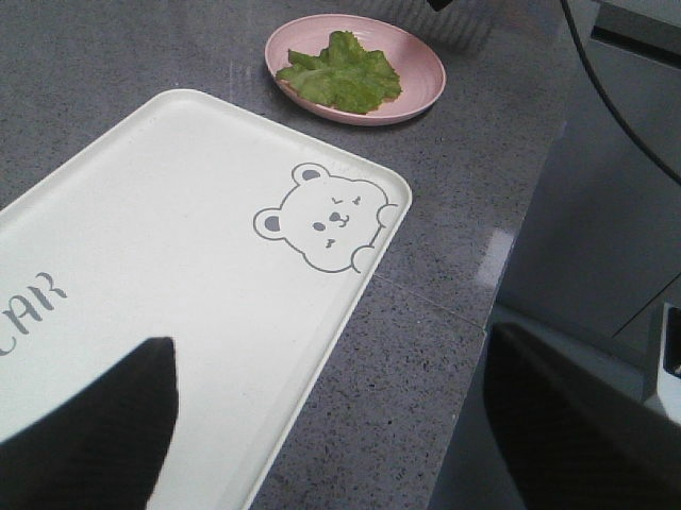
- Looking at this photo, would you say the spot at pixel x=82, y=406 is nearer to the camera than the spot at pixel x=629, y=271? Reply YES or NO.
- YES
- In this picture, how far from the camera is the spot at pixel x=640, y=199? Roughly is fine. Use a full sentence.
- From the viewpoint of this photo, the spot at pixel x=640, y=199 is 102 centimeters away.
- Tell me how far it is between the spot at pixel x=285, y=415 and the spot at pixel x=640, y=199. Roughly is fine. Use a full sentence.
- The distance from the spot at pixel x=285, y=415 to the spot at pixel x=640, y=199 is 94 centimeters.
- Does the spot at pixel x=165, y=226 fall at a range of less than 91 centimeters from the camera? Reply YES or NO.
- YES
- Is the separation between the spot at pixel x=212, y=371 and the camera under 70 centimeters? Reply YES or NO.
- YES
- Camera-to-spot at pixel x=285, y=415 range? Roughly is fine. Use a full sentence.
- The spot at pixel x=285, y=415 is at a depth of 33 centimeters.
